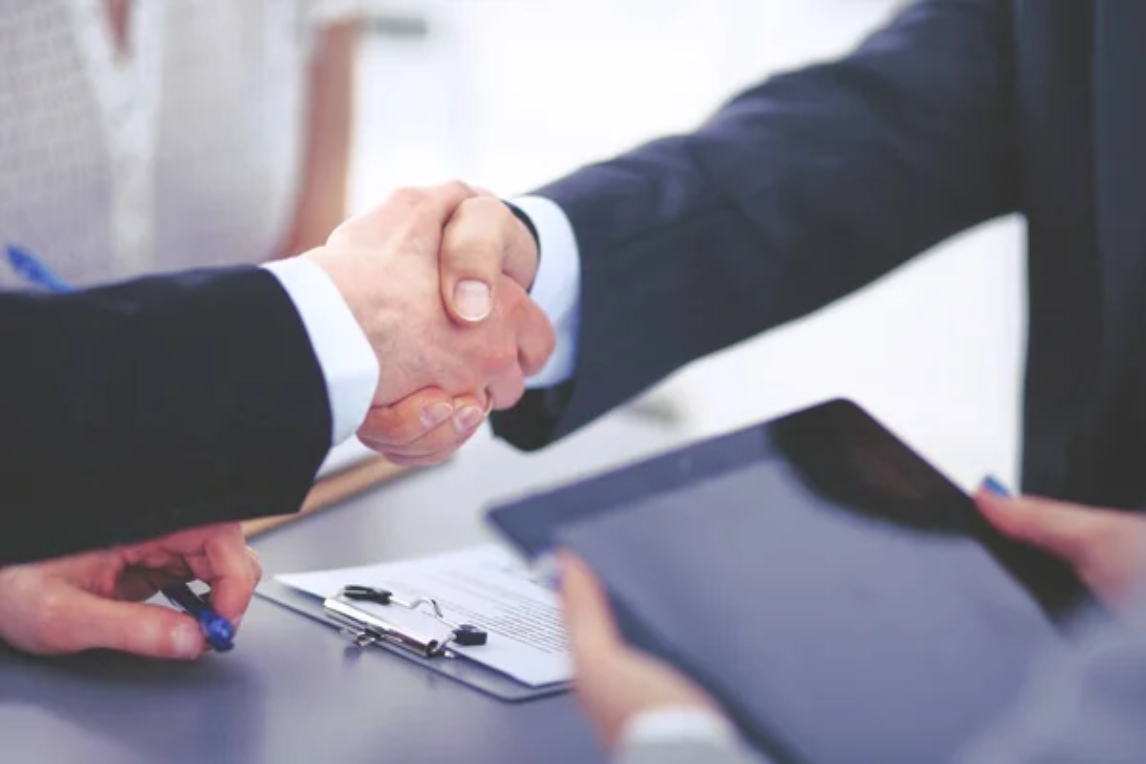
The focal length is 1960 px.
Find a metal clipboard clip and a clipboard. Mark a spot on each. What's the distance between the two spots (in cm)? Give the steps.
Metal clipboard clip: at (392, 633), depth ≈ 121.6 cm
Clipboard: at (405, 644), depth ≈ 121.1 cm
Offset in the image plane ≈ 1.1 cm
Depth offset = 121.6 - 121.1 = 0.5 cm
Straight-line distance = sqrt(offset in the image plane^2 + depth offset^2) = sqrt(1.1^2 + 0.5^2) = 1.2 cm
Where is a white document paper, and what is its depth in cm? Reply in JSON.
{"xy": [470, 602], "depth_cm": 128.7}
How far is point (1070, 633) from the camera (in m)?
1.000
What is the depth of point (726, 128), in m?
1.620
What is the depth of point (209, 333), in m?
1.164
